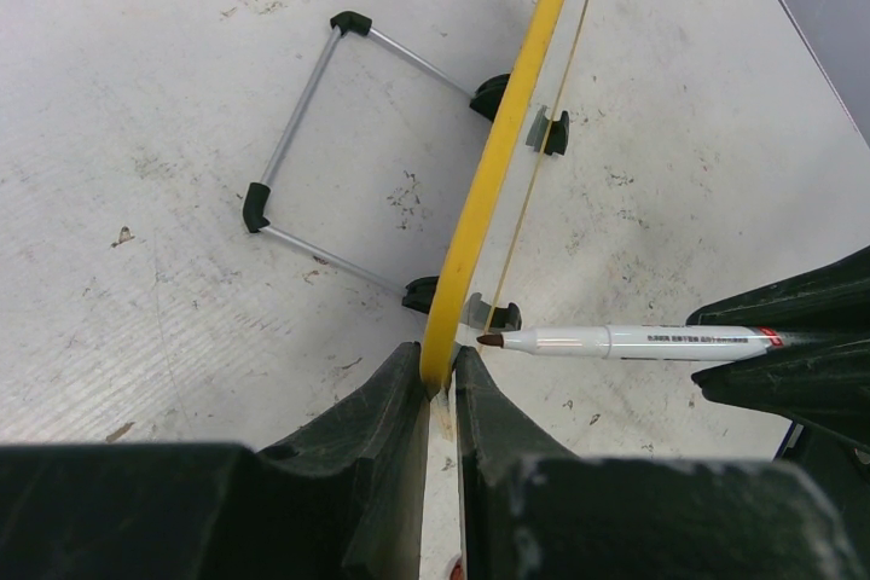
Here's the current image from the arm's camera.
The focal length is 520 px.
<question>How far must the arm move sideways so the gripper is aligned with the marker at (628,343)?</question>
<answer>Right: 5 centimetres</answer>
